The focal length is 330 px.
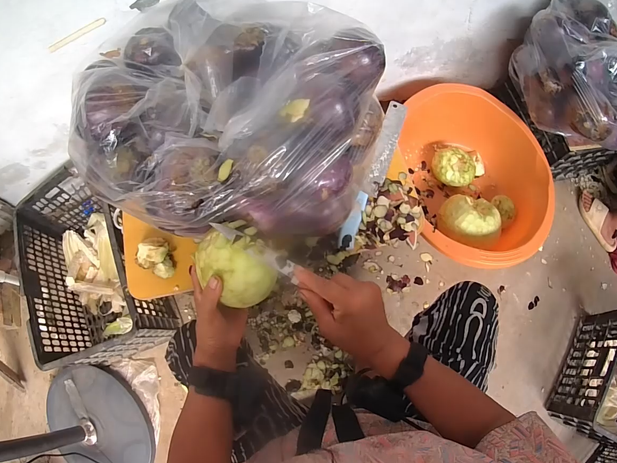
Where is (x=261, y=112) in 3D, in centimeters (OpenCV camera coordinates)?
(-5.5, -14.3, 37.2)

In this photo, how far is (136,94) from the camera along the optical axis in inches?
14.78

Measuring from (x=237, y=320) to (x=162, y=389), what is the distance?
0.541m

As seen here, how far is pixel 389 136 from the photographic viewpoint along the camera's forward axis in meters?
0.637

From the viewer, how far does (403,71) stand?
2.797 feet

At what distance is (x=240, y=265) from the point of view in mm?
361

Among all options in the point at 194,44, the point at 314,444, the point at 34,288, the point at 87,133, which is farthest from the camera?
the point at 34,288

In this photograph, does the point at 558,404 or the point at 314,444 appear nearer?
the point at 314,444

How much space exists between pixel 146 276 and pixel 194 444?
13.90 inches

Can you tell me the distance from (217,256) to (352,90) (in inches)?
10.32

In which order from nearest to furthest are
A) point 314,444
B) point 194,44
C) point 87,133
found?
point 87,133, point 314,444, point 194,44

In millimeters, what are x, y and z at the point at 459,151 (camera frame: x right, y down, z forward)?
(442, -231, 862)

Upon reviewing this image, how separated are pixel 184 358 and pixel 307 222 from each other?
277 millimetres

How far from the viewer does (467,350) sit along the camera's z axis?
0.423 metres

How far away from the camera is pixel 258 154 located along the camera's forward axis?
0.366 metres

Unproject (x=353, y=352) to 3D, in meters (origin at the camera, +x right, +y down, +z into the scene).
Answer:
(0.051, 0.132, 0.342)

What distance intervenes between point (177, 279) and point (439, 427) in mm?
488

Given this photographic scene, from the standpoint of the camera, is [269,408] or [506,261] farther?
[506,261]

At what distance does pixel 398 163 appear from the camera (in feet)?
2.036

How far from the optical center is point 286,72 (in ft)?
1.217

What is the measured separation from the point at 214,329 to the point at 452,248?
526mm

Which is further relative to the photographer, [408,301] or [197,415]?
[408,301]

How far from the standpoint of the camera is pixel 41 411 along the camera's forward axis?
684 millimetres
